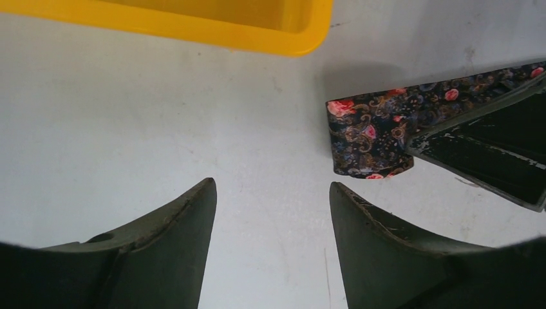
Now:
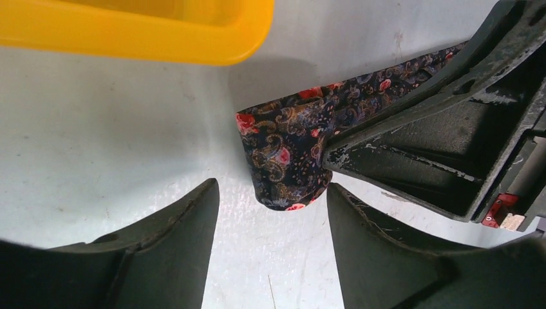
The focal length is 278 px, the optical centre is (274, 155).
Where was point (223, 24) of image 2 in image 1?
[297, 32]
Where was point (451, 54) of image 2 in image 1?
[541, 69]
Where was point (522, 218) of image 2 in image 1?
out of view
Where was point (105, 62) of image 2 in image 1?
[230, 62]
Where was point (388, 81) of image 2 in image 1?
[455, 91]
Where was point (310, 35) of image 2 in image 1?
[376, 49]
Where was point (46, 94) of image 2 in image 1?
[197, 80]
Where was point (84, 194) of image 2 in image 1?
[205, 145]
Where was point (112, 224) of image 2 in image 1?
[218, 170]
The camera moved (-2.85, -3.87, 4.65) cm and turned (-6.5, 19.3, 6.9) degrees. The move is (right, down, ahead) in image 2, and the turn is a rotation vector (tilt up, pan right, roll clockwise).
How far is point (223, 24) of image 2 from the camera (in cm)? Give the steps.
In image 1: (297, 32)
Lens distortion: small
Corrected for the turn = (297, 32) rotated by (6.5, -19.3, -6.9) degrees = (181, -10)
Disparity in x = 181 - 223 = -42 px
Pixels from centre = 181 - 274 = -93 px
Depth = (focal length · move right - pixels from centre · move ahead) / disparity = (278 · (-2.85) - (-93) · 4.65) / (-42) = (-792.3 - (-432.45)) / (-42) = -359.85 / (-42) = 8.6 cm
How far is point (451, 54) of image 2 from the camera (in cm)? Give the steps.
In image 1: (541, 69)
Lens distortion: small
Corrected for the turn = (541, 69) rotated by (6.5, -19.3, -6.9) degrees = (397, 34)
Disparity in x = 397 - 451 = -54 px
Pixels from centre = 397 - 274 = 123 px
Depth = (focal length · move right - pixels from centre · move ahead) / disparity = (278 · (-2.85) - 123 · 4.65) / (-54) = (-792.3 - 571.95) / (-54) = -1364.25 / (-54) = 25.3 cm
